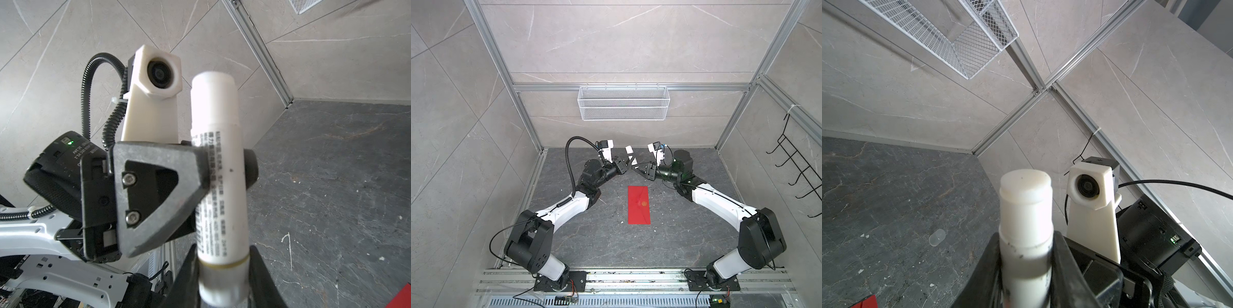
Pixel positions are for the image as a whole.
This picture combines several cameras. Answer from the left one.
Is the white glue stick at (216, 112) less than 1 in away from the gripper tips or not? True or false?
false
